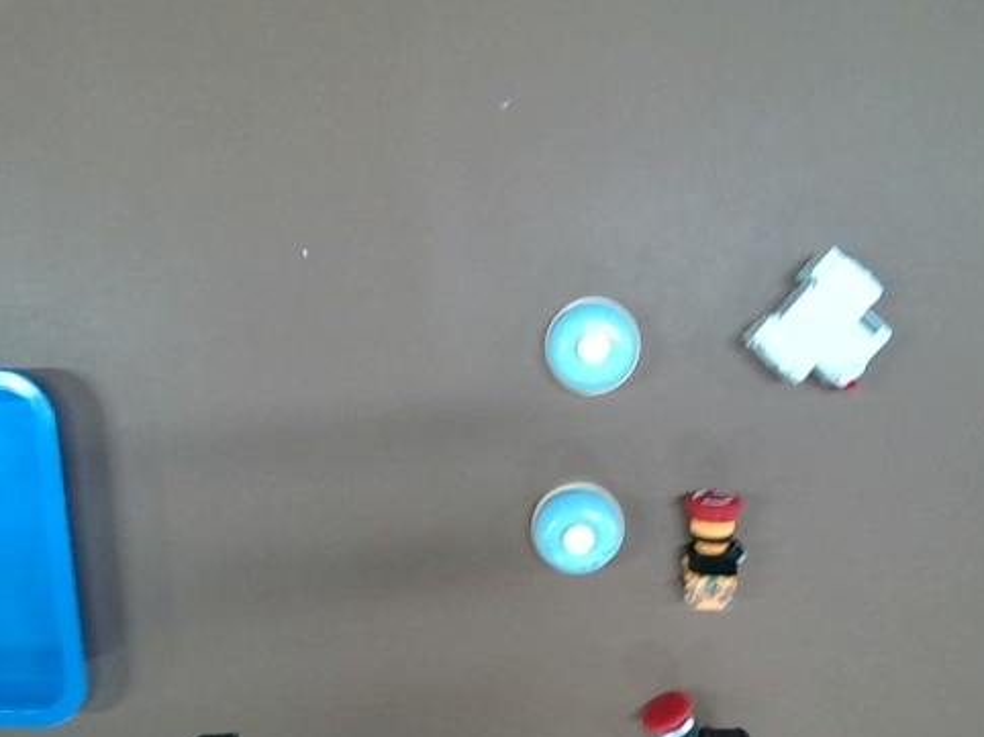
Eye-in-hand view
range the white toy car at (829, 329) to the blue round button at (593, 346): 14.8 cm
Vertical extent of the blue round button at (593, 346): 3.2 cm
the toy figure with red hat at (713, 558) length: 8.2 cm
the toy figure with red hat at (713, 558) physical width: 3.9 cm
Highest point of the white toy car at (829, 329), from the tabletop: 3.7 cm
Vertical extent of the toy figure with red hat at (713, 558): 3.0 cm
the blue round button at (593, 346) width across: 6.2 cm
